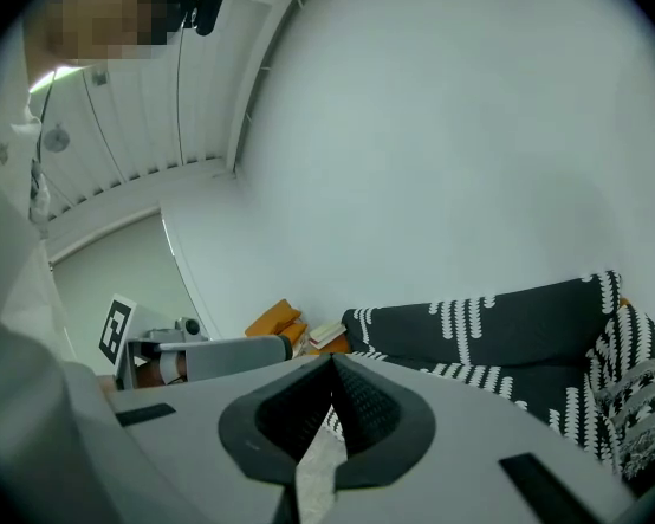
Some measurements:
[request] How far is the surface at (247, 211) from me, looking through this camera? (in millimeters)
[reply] Approximately 2168 mm.
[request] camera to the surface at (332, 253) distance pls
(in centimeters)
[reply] The depth is 127.4 cm.
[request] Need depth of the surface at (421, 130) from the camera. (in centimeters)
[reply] I'd estimate 58.4 cm.
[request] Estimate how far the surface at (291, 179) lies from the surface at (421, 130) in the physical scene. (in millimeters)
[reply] About 1046 mm.
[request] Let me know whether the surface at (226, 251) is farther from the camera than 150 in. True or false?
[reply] False.
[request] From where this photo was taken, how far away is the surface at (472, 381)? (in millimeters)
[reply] Around 527 mm.
